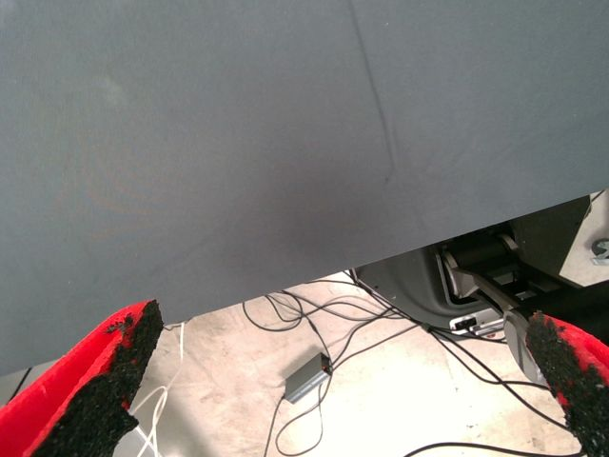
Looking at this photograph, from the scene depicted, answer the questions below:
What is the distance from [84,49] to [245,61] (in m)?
0.107

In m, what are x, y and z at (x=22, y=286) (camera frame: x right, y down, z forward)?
(-0.251, 0.046, 0.320)

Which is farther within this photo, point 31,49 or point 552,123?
point 552,123

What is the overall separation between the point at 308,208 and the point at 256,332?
4.573 feet

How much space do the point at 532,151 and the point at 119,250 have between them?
34.2 centimetres

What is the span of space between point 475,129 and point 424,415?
1.862 m

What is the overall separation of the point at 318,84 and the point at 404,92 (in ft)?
0.205

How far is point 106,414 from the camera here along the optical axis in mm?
72

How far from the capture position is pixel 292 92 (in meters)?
0.263

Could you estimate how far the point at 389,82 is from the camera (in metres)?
0.262

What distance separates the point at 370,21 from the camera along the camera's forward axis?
0.245m

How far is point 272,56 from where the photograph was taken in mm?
252

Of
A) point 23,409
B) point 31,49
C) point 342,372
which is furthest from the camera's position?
point 342,372

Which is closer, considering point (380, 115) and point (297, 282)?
point (380, 115)

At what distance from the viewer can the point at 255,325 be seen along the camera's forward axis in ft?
5.189

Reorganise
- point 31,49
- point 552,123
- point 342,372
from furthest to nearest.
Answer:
point 342,372 → point 552,123 → point 31,49

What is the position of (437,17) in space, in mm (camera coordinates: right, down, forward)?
(85, -144, 246)

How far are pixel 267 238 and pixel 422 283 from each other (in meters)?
0.843

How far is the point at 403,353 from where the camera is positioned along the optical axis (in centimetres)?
164.2

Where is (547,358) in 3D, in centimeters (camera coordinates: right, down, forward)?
(5.8, 3.0, 9.0)

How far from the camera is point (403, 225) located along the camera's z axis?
1.016ft

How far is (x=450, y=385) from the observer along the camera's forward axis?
1.730 m
